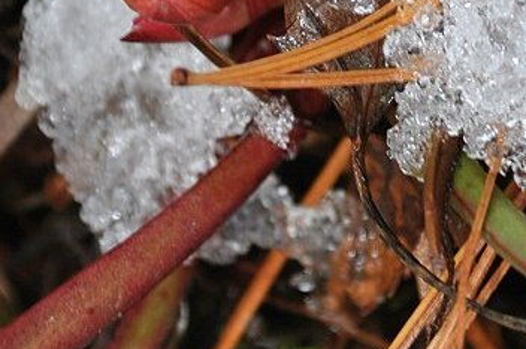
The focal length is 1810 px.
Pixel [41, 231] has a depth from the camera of 24 cm.
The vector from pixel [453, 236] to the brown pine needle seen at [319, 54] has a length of 3 cm.
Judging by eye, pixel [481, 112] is 18 cm from the camera.
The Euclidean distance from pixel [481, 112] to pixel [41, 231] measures 8 cm.
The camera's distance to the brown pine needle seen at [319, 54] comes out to 19 cm.
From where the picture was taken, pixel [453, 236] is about 20 cm away.
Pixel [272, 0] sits 20 cm from the camera.
